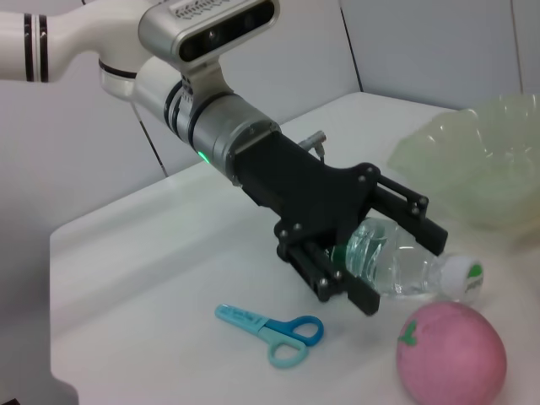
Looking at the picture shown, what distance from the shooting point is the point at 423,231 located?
1.181 feet

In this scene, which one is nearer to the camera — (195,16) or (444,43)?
(195,16)

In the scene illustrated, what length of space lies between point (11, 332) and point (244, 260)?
53.7 cm

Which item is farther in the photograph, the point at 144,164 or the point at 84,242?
the point at 144,164

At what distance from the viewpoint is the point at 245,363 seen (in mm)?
418

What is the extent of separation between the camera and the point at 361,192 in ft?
1.137

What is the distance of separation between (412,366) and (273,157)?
0.170 meters

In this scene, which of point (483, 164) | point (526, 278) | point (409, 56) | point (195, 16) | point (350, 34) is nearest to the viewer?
point (195, 16)

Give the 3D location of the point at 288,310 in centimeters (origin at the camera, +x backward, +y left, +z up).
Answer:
(-45.9, -1.2, -9.7)

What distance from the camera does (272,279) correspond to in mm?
511

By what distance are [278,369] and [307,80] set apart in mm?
654

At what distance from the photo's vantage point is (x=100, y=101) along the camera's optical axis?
2.689ft

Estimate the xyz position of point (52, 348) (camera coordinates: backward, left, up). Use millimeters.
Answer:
(-530, 229, -149)

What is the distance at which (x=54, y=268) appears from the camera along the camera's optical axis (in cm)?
70.3

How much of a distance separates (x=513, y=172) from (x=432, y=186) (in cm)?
8.5

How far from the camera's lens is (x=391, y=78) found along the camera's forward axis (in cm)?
87.5

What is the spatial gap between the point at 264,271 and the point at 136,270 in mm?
182

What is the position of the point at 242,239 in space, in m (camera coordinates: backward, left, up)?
(-0.607, 0.039, -0.043)

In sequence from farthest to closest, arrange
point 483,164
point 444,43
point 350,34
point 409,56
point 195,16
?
point 350,34, point 409,56, point 444,43, point 483,164, point 195,16

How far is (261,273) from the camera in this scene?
0.527 metres

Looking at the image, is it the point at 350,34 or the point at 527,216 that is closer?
the point at 527,216

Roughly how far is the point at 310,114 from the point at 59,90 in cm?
42.5

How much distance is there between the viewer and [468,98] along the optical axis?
2.326 feet
